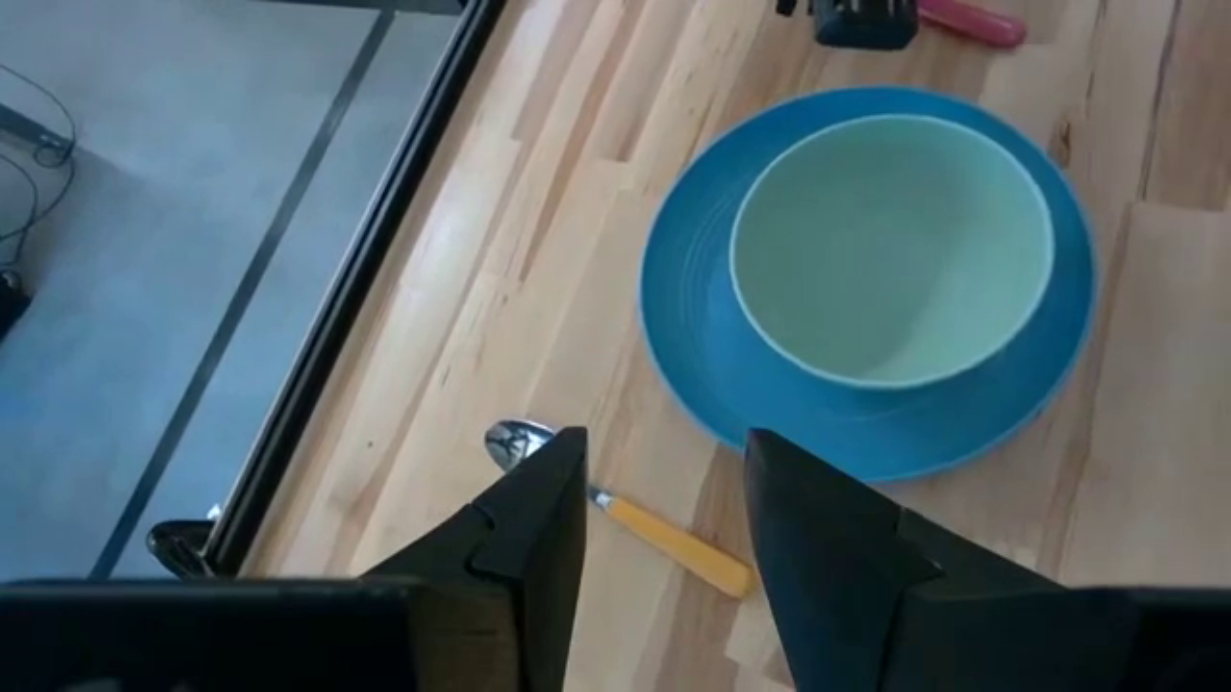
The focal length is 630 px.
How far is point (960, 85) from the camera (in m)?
0.409
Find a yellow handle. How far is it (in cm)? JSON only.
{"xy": [685, 548], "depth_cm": 37.0}
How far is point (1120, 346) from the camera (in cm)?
33.3
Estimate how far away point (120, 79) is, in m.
2.556
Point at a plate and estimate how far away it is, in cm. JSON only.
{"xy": [891, 435], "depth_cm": 33.9}
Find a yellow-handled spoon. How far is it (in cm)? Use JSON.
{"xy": [514, 439], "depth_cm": 41.5}
